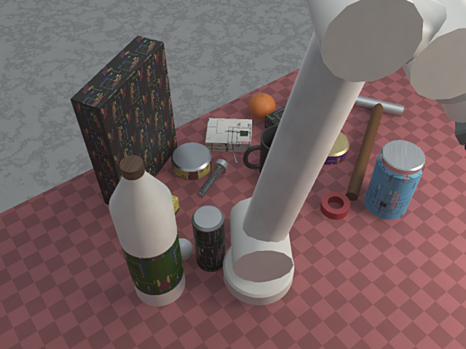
Question: Would the box at [127, 113] be farther from the viewpoint than the bottle at [148, 233]? (yes/no)
Answer: yes

Question: Which is nearer in depth, point [349, 43] or the can at [191, 161]?
Answer: point [349, 43]

Question: distance from camera to point [161, 167]? No need to be exact.
Answer: 1024 mm

Question: I'd like the distance from the camera to point [223, 157]. No need to be exact.
Answer: 1049 mm

Question: Depth to point [159, 206], please. No need to be exact.
Answer: 648 mm

Question: Which is farther from the spot the photo was taken from, point [262, 153] or point [370, 62]?
Answer: point [262, 153]

Question: Estimate the camera's range to point [344, 297]. No need to be exact.
Answer: 826 mm

